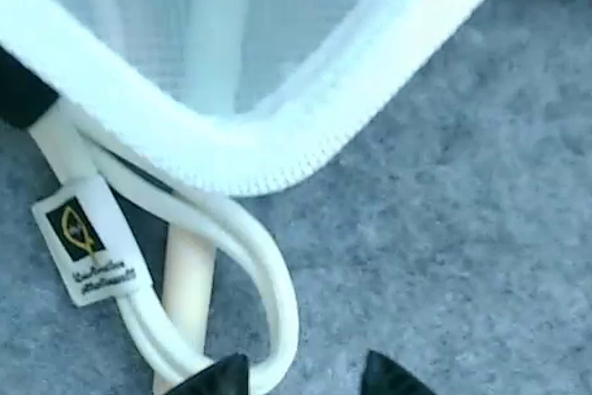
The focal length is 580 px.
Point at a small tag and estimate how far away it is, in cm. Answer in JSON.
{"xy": [85, 256], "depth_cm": 14.3}
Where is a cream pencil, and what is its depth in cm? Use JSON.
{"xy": [187, 289], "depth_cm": 14.6}
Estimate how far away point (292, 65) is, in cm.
13.5
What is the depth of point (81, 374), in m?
0.161
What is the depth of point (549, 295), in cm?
15.6
